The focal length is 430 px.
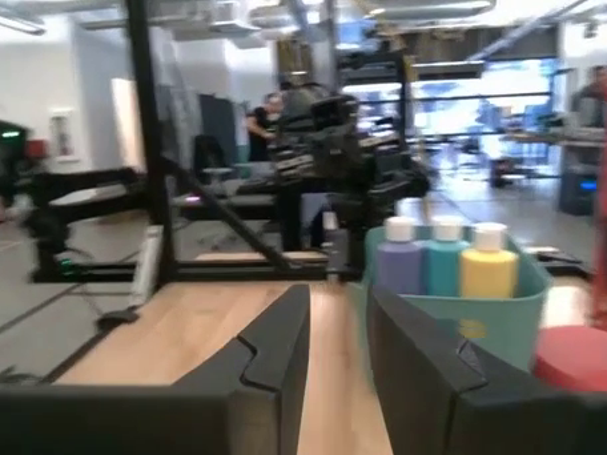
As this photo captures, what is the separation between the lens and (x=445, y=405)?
63 mm

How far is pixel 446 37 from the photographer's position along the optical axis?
5.341 meters

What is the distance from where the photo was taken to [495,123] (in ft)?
17.895

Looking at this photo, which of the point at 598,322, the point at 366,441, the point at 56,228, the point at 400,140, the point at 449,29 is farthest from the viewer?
the point at 449,29

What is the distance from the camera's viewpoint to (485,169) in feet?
18.197

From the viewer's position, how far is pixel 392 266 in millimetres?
454

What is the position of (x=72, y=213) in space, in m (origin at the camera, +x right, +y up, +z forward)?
(-0.435, 0.026, 0.813)

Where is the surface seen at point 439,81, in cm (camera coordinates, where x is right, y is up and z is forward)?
(171.0, 182.4, 539.0)

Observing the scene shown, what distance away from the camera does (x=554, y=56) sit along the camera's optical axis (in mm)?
5318

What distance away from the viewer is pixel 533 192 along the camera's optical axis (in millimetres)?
5499

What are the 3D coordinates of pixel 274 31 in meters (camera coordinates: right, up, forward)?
(-0.356, 2.452, 5.389)

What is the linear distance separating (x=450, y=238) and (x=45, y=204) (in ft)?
2.344

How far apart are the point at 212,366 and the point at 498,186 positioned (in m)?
6.058

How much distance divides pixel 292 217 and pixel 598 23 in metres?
5.857

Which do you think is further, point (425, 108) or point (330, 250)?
point (425, 108)

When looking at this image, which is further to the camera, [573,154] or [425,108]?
[425,108]

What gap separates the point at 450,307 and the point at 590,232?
175.91 inches

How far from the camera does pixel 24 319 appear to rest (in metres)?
2.672

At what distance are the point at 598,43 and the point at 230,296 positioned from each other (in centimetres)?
631.6

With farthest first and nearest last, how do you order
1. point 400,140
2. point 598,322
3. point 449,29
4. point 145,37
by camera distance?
point 449,29, point 145,37, point 400,140, point 598,322

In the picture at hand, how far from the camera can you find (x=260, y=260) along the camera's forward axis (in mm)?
826

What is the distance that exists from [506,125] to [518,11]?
1345mm

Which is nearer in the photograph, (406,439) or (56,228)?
(406,439)
